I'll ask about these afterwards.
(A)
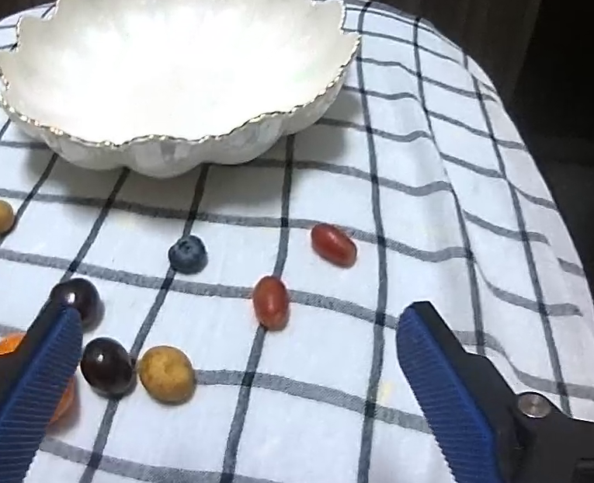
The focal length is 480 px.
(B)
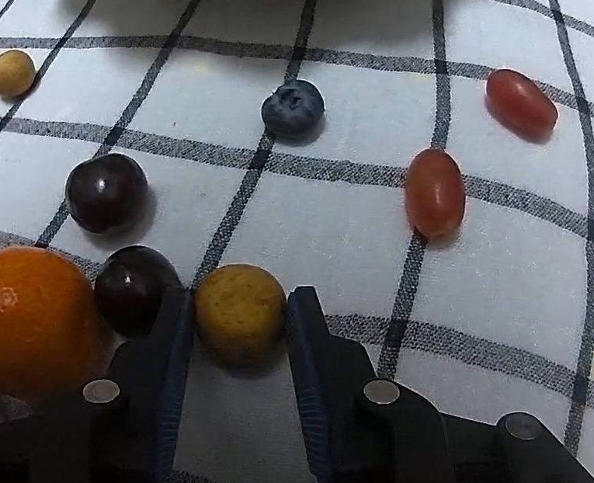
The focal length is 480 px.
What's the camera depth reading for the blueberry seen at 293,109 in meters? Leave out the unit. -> 0.158
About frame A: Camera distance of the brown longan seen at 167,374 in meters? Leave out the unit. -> 0.213
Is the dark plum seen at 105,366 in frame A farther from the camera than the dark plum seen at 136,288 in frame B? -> yep
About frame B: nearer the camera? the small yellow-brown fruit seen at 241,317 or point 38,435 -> point 38,435
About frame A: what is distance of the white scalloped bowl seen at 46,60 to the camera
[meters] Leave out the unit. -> 0.348
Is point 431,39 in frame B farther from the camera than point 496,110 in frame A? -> nope
